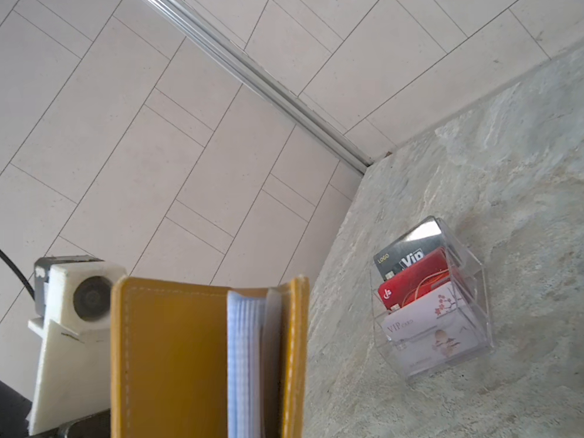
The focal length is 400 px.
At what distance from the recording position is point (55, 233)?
671 mm

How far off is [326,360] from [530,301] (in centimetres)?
30.2

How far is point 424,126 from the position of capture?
2.451 ft

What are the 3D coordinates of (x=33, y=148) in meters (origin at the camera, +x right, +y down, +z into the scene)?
(-0.440, -0.108, 0.684)

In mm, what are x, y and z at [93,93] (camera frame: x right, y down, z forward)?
(-358, -205, 735)

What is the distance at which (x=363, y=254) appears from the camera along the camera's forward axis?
2.126ft

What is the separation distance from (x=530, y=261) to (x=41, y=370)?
0.385 m

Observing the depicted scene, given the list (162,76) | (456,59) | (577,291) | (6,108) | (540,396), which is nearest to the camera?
(540,396)

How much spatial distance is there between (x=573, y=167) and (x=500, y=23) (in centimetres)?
24.9

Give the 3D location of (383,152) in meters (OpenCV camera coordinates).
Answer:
(0.192, -0.122, 0.863)

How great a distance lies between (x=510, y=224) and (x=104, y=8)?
30.01 inches

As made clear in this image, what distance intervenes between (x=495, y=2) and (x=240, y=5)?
0.408 meters

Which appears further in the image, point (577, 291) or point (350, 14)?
point (350, 14)

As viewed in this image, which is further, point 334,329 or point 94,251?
point 94,251

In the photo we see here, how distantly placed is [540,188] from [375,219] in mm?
296

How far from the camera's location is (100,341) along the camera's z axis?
0.202 m

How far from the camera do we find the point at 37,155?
2.244ft

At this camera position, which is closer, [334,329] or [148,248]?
[334,329]

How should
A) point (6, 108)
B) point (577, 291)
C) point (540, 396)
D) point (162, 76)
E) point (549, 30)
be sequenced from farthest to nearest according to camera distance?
point (162, 76), point (6, 108), point (549, 30), point (577, 291), point (540, 396)

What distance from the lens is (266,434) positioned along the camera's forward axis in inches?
3.15

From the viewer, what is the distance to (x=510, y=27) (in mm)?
545

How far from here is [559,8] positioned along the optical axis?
0.504 metres

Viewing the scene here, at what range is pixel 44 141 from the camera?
69.2 centimetres
